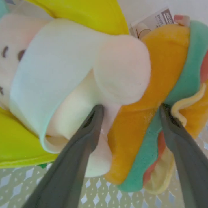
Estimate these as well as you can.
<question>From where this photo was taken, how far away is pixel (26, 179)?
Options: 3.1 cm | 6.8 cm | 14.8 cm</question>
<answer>14.8 cm</answer>
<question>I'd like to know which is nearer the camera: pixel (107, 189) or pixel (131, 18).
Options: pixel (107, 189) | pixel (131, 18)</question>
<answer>pixel (131, 18)</answer>
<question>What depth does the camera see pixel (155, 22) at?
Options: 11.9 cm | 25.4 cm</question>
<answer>11.9 cm</answer>
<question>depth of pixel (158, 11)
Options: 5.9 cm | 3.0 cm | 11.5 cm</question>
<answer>11.5 cm</answer>
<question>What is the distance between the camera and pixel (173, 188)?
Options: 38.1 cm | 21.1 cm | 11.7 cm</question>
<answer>11.7 cm</answer>
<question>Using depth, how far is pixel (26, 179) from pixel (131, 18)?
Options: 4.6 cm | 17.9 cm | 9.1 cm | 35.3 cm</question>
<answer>17.9 cm</answer>
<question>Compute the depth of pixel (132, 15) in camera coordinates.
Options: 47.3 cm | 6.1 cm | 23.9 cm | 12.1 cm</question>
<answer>12.1 cm</answer>
